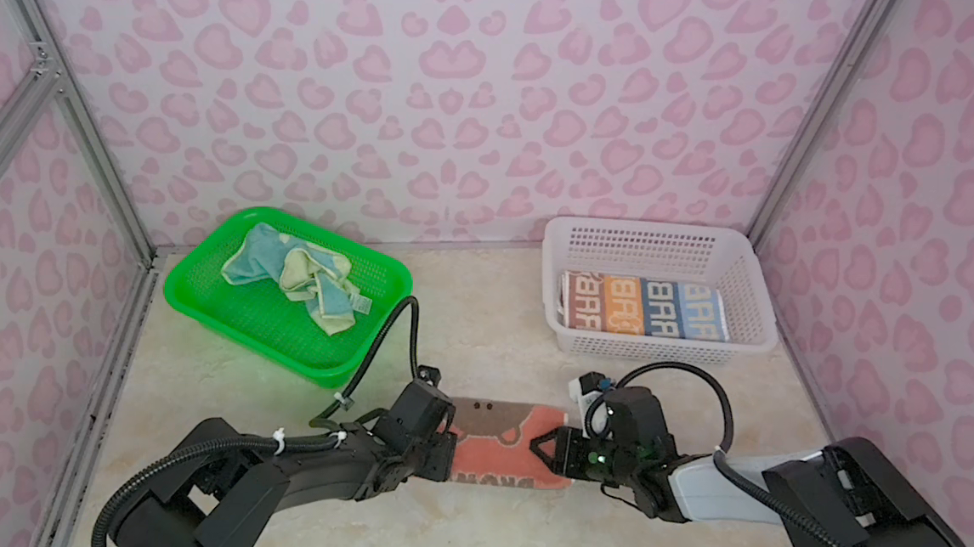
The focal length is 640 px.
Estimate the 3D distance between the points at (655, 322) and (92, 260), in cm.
96.6
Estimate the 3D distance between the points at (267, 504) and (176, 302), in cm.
63.2
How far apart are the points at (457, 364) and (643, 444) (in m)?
0.377
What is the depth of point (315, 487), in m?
0.584
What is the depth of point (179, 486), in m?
0.497
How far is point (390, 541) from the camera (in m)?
0.876
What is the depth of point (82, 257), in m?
1.076
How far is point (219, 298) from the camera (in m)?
1.135
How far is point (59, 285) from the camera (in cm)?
101.1
